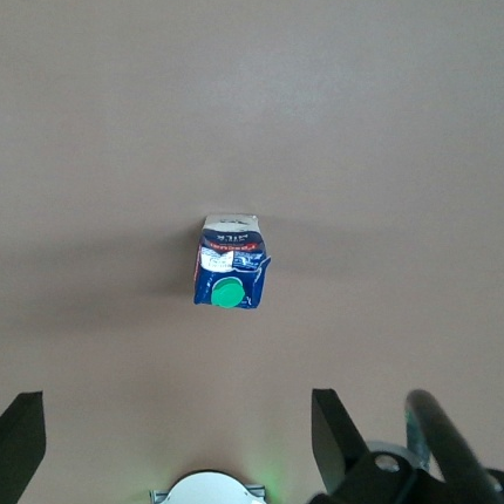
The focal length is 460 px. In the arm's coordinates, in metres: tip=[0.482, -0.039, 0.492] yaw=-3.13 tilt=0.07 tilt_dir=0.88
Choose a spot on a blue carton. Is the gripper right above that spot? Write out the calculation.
Blue carton: pixel (232, 254)
Where the gripper would land: (211, 225)
Offset right in the picture ≈ 0.025 m
Offset up in the picture ≈ -0.014 m
Picture right, in the arm's axes = (cos(yaw), sin(yaw)) = (cos(-3.13), sin(-3.13)) = (-1.000, -0.012)
Picture up, in the arm's axes = (-sin(yaw), cos(yaw)) = (0.012, -1.000)
Move = offset right × picture right + offset up × picture up = 0.025 × (-1.000, -0.012) + (-0.014) × (0.012, -1.000) = (-0.025, 0.014) m
Target = tip + move = (0.482, -0.039) + (-0.025, 0.014) = (0.457, -0.025) m
Distance to move = √((-0.025)² + 0.014²) = 0.029 m
Lined up (within 0.02 m)? 0.029 ≥ 0.02, so no
